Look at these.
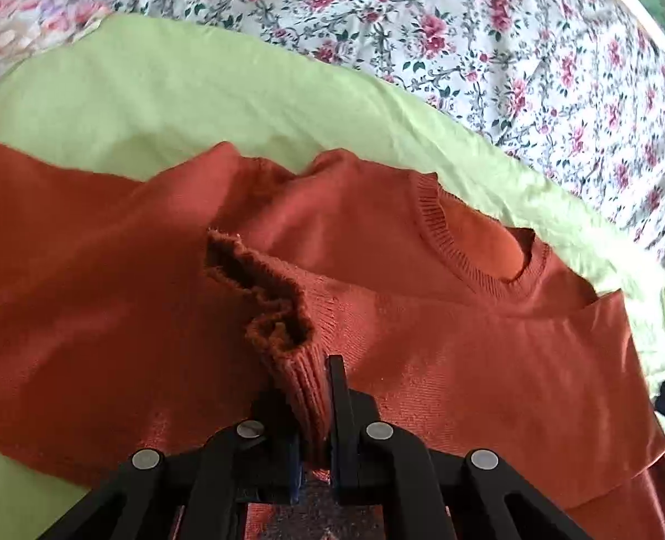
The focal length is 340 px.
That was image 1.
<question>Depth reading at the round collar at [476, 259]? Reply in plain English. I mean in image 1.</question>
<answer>The z-distance from the camera to the round collar at [476, 259] is 278 mm.</answer>
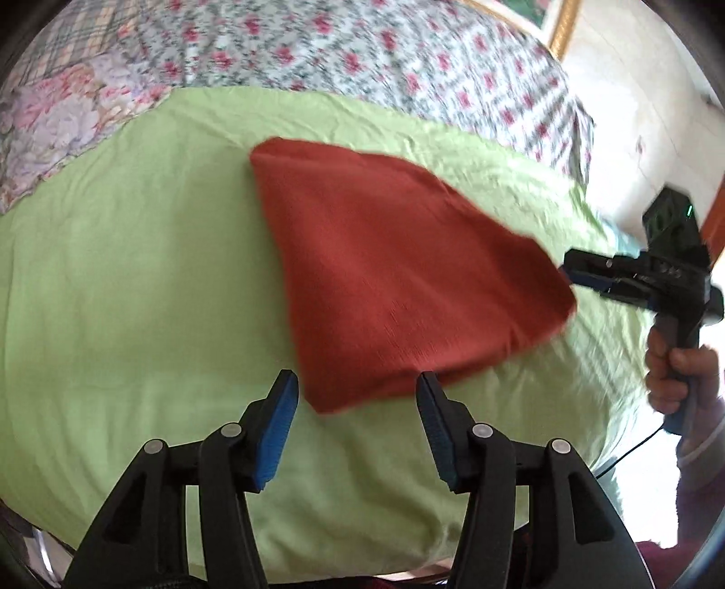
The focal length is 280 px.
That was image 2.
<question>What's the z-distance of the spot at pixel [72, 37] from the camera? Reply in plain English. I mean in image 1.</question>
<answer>From the lens, the spot at pixel [72, 37] is about 252 mm away.</answer>
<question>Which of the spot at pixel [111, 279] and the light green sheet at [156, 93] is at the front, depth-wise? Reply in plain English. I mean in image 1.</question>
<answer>Between the spot at pixel [111, 279] and the light green sheet at [156, 93], the one that comes first in depth is the spot at pixel [111, 279].</answer>
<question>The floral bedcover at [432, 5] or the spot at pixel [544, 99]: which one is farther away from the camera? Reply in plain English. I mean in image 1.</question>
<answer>Of the floral bedcover at [432, 5] and the spot at pixel [544, 99], the more remote from the camera is the spot at pixel [544, 99].</answer>
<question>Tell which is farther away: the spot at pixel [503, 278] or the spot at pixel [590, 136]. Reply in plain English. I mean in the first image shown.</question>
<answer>Between the spot at pixel [503, 278] and the spot at pixel [590, 136], the object deeper in the scene is the spot at pixel [590, 136].</answer>
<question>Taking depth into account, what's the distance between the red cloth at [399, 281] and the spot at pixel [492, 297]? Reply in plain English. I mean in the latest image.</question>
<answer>The straight-line distance between the red cloth at [399, 281] and the spot at pixel [492, 297] is 88 mm.</answer>
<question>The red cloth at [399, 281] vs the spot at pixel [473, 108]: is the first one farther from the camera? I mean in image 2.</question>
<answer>No</answer>
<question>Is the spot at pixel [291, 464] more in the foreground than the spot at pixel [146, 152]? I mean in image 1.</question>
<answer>Yes</answer>
